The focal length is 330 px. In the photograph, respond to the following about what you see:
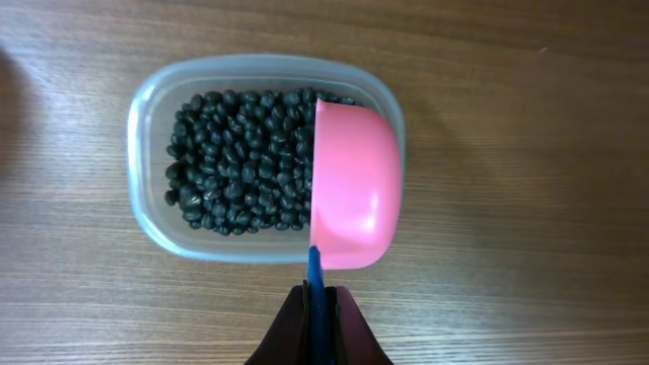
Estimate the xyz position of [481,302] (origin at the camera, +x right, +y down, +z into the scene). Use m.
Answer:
(0.148, 0.112, 0.302)

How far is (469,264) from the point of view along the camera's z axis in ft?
0.97

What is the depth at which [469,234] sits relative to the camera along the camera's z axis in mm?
292

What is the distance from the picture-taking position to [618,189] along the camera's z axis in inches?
11.88

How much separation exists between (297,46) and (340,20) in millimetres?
40

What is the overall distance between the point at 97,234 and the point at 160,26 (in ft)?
0.56

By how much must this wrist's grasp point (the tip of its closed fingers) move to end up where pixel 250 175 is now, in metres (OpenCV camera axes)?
(-0.043, -0.038, 0.108)

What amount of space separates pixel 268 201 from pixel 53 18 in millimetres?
210

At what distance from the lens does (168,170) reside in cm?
20.6

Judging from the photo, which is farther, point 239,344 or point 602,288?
point 602,288

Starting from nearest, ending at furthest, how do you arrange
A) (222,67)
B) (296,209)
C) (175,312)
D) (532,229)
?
(222,67)
(296,209)
(175,312)
(532,229)

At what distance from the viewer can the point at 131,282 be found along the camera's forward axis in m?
0.27

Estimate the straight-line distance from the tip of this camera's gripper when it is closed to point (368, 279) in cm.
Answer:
20.4

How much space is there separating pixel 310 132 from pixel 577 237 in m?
0.28

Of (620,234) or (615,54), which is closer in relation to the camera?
(615,54)

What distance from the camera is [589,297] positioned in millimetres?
313

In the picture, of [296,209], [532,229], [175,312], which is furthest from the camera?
[532,229]

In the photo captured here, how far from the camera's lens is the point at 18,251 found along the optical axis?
255 mm

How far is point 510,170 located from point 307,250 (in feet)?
0.66

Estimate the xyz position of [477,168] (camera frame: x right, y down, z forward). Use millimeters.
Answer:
(136, -11, 285)

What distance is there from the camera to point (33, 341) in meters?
0.27

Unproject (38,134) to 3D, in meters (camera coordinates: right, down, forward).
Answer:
(-0.214, -0.036, 0.246)

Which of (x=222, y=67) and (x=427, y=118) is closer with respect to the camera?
(x=222, y=67)

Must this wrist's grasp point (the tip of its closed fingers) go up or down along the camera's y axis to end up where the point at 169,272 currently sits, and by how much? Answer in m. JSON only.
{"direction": "down", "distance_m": 0.040}

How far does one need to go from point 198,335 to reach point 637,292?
0.41 m

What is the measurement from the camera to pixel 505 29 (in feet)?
0.90

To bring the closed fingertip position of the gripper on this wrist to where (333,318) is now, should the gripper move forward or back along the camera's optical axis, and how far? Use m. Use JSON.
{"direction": "back", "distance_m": 0.020}
